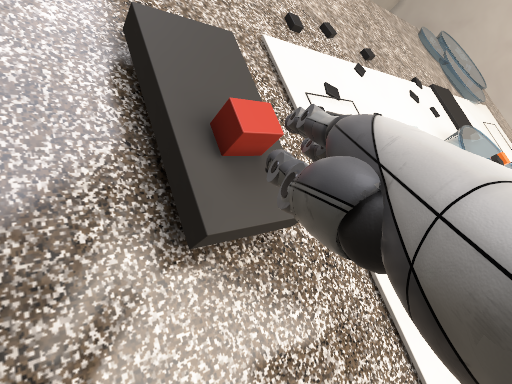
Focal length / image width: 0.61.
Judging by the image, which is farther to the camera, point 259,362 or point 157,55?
point 157,55

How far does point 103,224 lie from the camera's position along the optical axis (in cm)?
37.4

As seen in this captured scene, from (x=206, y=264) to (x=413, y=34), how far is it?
1.923 metres

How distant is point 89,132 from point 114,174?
66mm

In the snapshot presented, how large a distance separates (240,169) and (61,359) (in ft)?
0.910

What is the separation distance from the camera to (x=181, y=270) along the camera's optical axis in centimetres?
40.2

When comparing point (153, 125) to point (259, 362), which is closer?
point (259, 362)

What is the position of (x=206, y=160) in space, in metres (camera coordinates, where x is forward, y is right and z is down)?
(0.401, -0.062, -0.039)

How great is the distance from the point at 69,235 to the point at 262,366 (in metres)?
0.280

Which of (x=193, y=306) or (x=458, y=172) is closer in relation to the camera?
(x=458, y=172)

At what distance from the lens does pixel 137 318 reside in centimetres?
34.9

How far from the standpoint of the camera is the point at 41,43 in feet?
1.428

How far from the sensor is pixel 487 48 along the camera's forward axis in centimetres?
246.8

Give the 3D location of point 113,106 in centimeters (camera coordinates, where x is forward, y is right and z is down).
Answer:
(45.5, -20.3, -12.2)

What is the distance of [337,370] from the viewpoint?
46.8 cm

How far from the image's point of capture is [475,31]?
2.517 meters

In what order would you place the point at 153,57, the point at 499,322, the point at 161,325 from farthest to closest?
the point at 153,57 → the point at 161,325 → the point at 499,322

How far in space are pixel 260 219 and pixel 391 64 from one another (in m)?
1.181

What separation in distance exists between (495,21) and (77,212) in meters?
3.161

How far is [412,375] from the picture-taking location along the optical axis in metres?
0.552

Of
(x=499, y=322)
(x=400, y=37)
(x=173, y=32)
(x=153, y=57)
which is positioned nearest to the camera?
(x=499, y=322)

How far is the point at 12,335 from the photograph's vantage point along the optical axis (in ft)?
0.938

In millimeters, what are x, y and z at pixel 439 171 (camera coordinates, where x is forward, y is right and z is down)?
(72, 41, -5)
